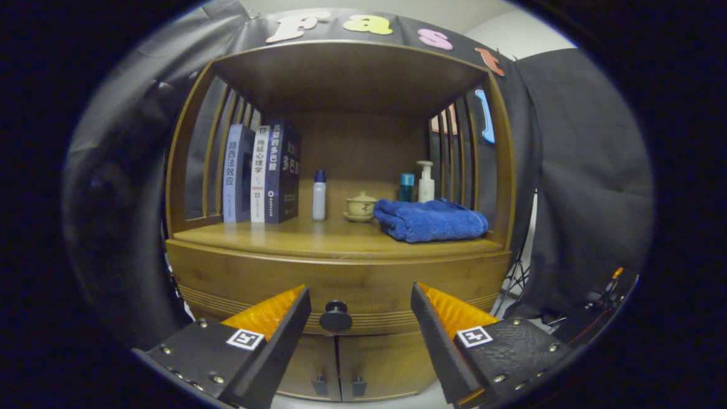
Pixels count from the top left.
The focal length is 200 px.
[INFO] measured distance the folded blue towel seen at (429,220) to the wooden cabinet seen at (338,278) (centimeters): 16
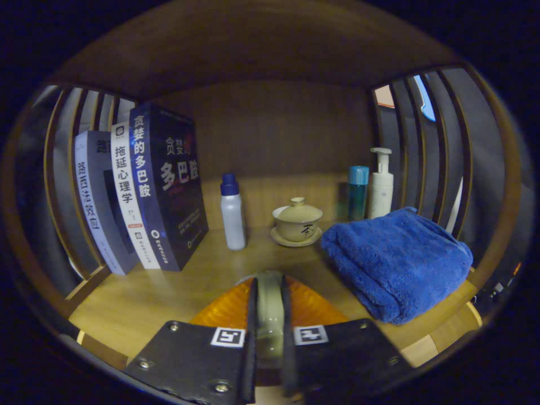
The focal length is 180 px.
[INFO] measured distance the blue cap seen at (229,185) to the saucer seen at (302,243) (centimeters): 15
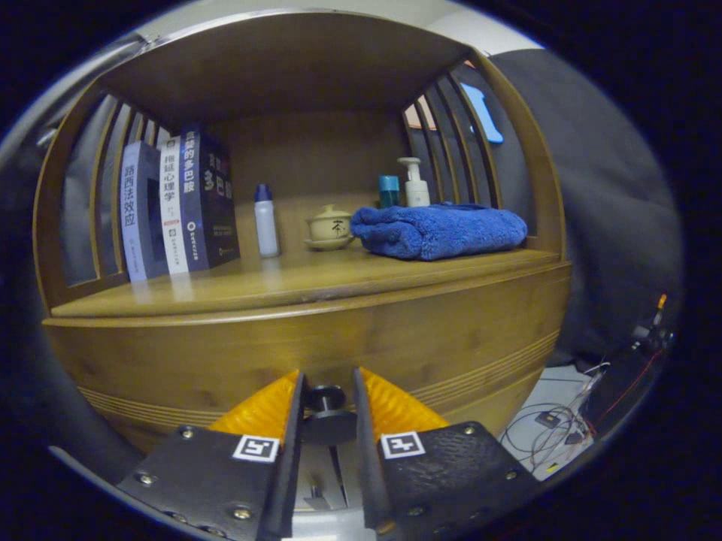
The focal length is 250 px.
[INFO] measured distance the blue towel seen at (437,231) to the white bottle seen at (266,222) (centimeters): 32
